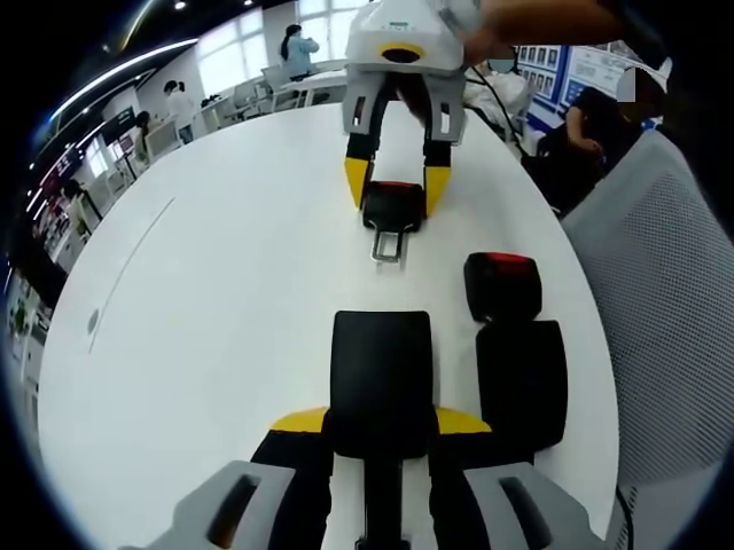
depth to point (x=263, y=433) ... 11.9 cm.
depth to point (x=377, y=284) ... 17.5 cm.
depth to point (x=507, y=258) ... 14.7 cm.
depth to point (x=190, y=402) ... 12.4 cm.
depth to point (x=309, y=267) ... 18.4 cm.
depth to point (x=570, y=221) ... 21.5 cm.
